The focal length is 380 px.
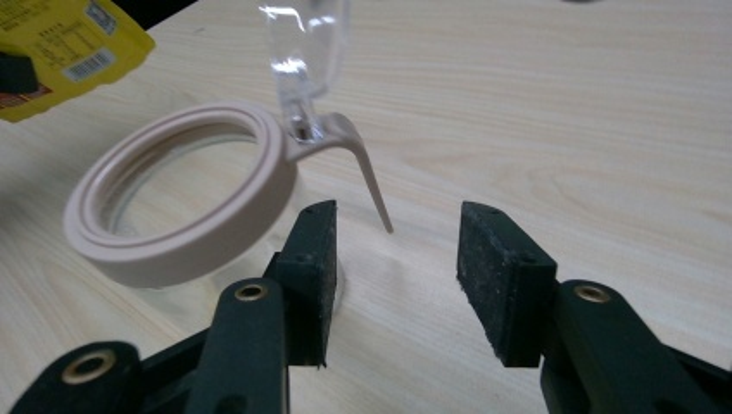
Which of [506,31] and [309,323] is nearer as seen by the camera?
[309,323]

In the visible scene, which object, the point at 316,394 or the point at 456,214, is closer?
the point at 316,394

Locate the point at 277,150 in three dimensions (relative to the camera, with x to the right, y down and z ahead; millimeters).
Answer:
(-30, -19, 126)

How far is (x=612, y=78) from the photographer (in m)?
0.26

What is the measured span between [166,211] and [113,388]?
239 mm

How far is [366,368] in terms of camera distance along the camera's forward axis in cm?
16.5

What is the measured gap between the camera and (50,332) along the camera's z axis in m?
0.21

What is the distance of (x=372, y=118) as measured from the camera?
11.36 inches

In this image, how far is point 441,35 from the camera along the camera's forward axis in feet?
1.17

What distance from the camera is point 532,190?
0.21 meters

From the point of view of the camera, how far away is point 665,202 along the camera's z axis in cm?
19.0

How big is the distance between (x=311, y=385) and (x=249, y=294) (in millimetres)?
113

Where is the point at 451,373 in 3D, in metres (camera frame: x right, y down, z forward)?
(0.036, 0.070, 0.157)

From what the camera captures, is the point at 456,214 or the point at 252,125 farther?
the point at 456,214

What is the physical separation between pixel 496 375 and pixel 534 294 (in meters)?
0.10

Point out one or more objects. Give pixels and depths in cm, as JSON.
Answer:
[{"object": "yellow pouch", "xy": [69, 52], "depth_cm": 24.2}]

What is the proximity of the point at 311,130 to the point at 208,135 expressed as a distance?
0.195ft

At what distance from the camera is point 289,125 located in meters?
0.12
